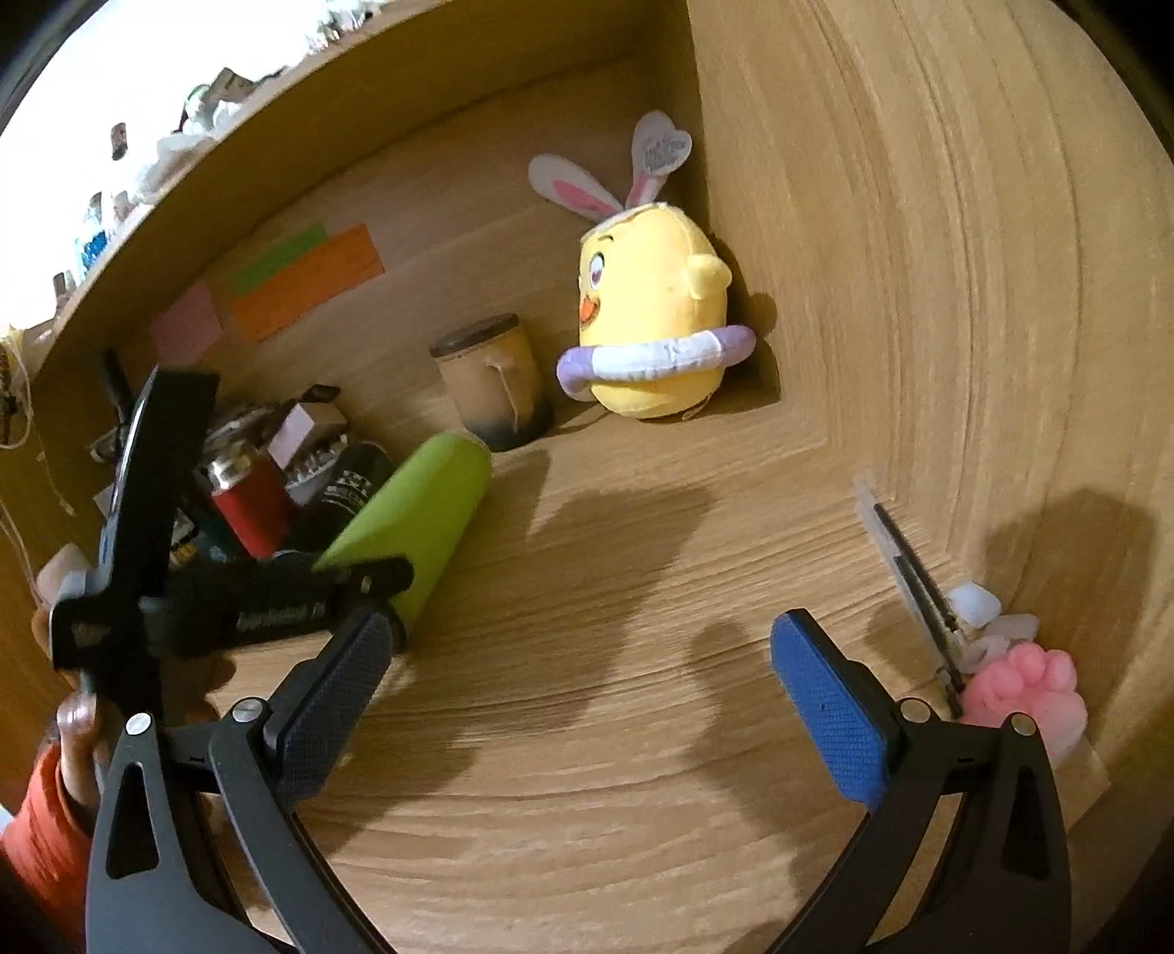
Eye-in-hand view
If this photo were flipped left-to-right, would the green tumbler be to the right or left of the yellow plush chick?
right
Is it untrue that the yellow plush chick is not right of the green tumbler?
yes
